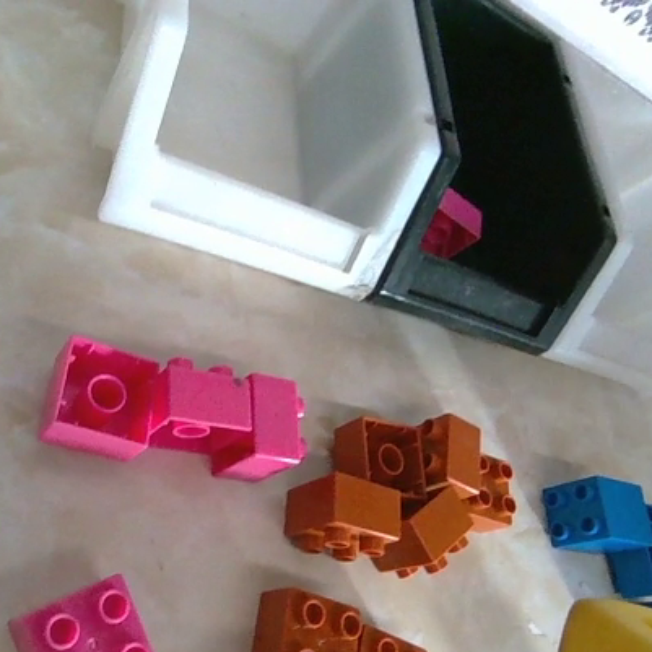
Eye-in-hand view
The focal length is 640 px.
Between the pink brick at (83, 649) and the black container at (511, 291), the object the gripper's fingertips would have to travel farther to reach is the black container.
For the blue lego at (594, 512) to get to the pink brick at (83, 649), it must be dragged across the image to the left.
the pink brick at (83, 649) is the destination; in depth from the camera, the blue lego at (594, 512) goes closer
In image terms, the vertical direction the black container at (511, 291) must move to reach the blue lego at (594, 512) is down.
